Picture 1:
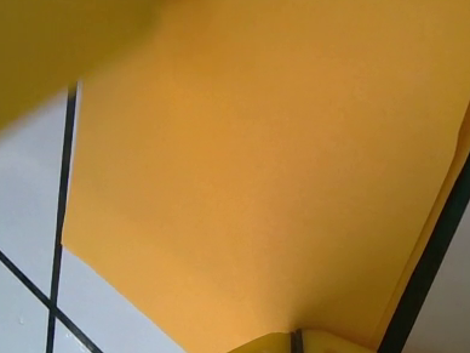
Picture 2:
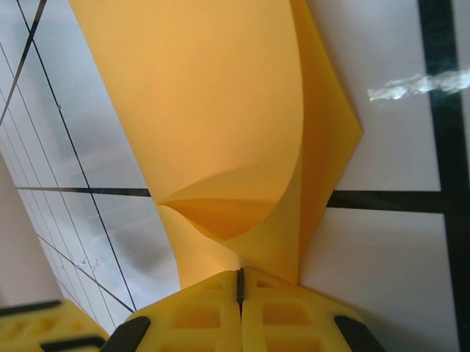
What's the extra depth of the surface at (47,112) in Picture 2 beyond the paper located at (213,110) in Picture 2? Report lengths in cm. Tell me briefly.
Close to 12.8cm.
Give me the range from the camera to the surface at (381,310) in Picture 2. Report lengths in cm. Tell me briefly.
It's roughly 6.3cm from the lens.
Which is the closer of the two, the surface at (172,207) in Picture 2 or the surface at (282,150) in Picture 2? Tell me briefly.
The surface at (282,150) in Picture 2 is in front.
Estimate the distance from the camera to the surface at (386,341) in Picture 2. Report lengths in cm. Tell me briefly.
Maybe 6.4cm.
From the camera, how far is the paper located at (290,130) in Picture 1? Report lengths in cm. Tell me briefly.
I'd say 8.6cm.
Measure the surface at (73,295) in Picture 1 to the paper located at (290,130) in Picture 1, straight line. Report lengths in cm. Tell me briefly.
Around 9.7cm.
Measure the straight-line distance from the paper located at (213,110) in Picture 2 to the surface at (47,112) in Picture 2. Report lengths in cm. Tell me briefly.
Straight line: 18.4cm.
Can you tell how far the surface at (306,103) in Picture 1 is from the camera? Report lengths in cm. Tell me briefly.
Approximately 8.3cm.
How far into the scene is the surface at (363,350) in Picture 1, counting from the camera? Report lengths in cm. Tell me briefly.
Maybe 7.7cm.
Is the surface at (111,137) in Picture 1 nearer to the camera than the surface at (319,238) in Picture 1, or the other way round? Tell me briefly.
The surface at (319,238) in Picture 1 is in front.
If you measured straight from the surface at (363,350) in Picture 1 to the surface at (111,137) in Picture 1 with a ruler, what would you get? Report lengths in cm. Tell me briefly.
Straight line: 7.8cm.
